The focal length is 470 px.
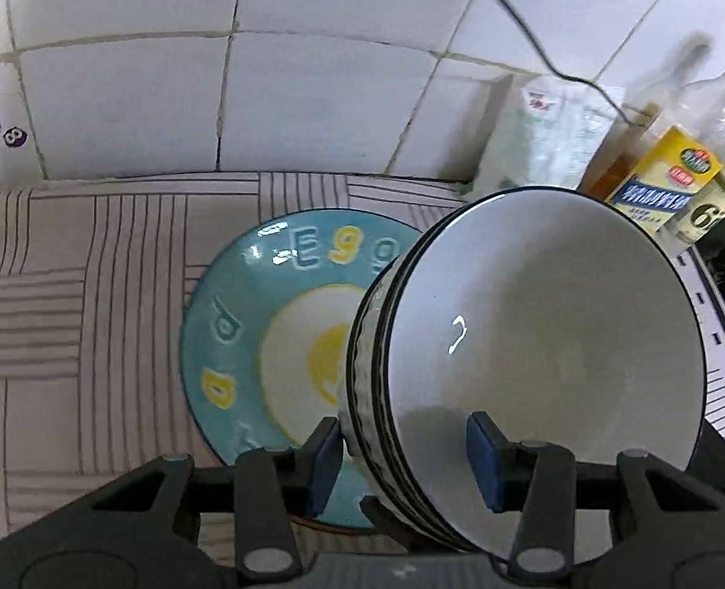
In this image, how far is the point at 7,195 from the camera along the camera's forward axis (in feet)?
0.907

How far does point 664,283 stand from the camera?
14.7 centimetres

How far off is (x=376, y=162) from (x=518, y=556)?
35.0 centimetres

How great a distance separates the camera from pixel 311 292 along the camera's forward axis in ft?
0.968

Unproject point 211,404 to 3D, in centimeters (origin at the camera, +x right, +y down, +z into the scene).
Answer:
(-8.1, 5.7, 23.5)

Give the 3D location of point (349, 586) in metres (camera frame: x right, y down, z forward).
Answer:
(-0.003, 0.040, 0.056)

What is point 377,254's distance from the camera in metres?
0.306

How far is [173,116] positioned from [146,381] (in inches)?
6.85

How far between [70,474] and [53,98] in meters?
0.231

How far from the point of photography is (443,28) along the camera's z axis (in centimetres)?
27.0

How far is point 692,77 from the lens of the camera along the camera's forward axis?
0.315 m

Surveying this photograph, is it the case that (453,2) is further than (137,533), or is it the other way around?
(453,2)

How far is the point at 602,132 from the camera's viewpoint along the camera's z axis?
331 mm

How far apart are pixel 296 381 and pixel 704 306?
47.9 cm

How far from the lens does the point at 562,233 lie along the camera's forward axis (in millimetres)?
153

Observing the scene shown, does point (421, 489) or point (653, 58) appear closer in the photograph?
point (421, 489)

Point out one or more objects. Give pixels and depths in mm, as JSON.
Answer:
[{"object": "egg plate", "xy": [247, 332], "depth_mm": 268}]

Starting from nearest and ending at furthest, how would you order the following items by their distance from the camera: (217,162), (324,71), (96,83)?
(96,83)
(324,71)
(217,162)
